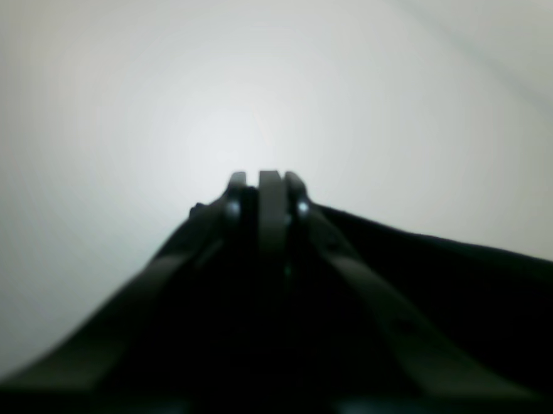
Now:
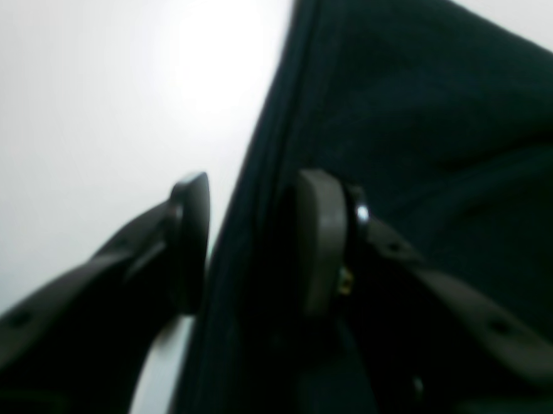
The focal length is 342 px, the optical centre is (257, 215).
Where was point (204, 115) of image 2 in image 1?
hidden
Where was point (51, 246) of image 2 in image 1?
out of view
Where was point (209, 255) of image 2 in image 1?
out of view
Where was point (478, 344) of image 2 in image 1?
on the gripper
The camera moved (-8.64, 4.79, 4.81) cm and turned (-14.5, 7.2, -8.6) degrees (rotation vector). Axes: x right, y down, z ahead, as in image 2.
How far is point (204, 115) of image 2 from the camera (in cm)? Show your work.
In image 1: hidden, so can't triangulate
Estimated depth ≈ 13.6 cm
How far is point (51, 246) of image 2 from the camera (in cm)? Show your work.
In image 1: out of view, so can't triangulate
Estimated depth ≈ 12.0 cm
